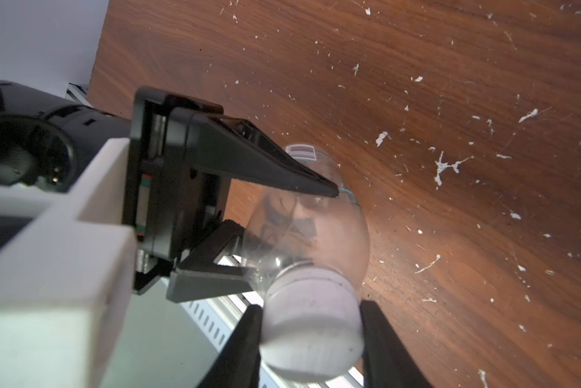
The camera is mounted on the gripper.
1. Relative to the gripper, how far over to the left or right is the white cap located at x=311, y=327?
Right 0.003 m
